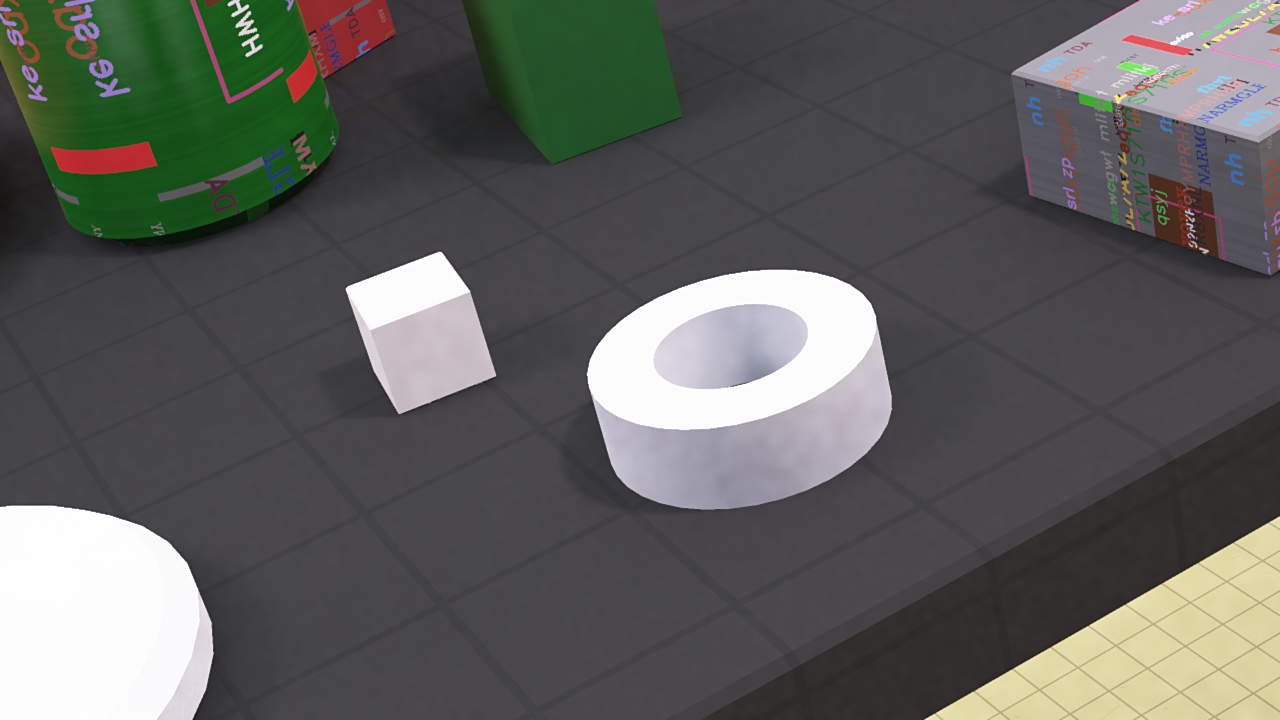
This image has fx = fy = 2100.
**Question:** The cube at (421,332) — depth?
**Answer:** Roughly 460 millimeters.

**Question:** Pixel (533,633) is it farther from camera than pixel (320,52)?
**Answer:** No.

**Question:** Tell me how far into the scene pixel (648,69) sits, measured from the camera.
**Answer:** Roughly 559 millimeters.

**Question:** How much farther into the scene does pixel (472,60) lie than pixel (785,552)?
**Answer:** Roughly 250 millimeters.

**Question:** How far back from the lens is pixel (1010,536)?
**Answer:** Roughly 381 millimeters.

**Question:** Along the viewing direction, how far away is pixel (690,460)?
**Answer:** Roughly 403 millimeters.

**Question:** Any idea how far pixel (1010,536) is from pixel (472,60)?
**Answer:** Roughly 311 millimeters.

